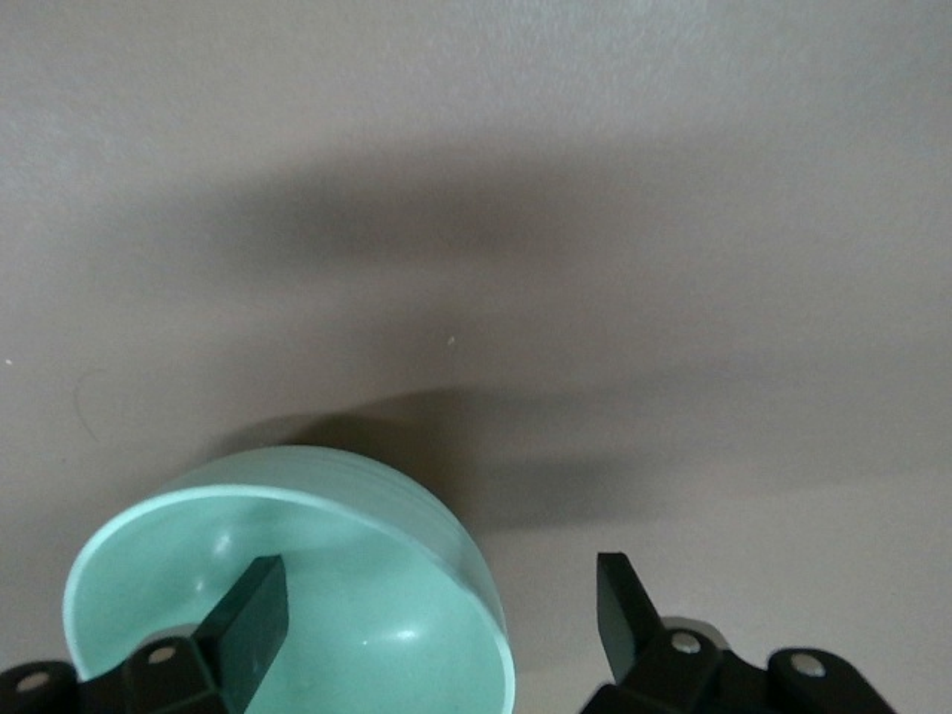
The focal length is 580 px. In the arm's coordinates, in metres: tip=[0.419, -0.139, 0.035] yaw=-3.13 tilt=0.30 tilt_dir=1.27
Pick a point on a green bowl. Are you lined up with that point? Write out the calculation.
Green bowl: pixel (397, 628)
Where the gripper would land: (458, 485)
Offset right in the image ≈ -0.024 m
Offset up in the image ≈ -0.061 m
Image right, in the arm's axes = (cos(yaw), sin(yaw)) = (cos(-3.13), sin(-3.13)) = (-1.000, -0.012)
Image up, in the arm's axes = (-sin(yaw), cos(yaw)) = (0.012, -1.000)
Move = offset right × image right + offset up × image up = -0.024 × (-1.000, -0.012) + (-0.061) × (0.012, -1.000) = (0.023, 0.061) m
New position = tip + move = (0.419, -0.139) + (0.023, 0.061) = (0.442, -0.078) m
Distance to move = √(0.023² + 0.061²) = 0.065 m
Lined up (within 0.02 m)? 0.065 ≥ 0.02, so no
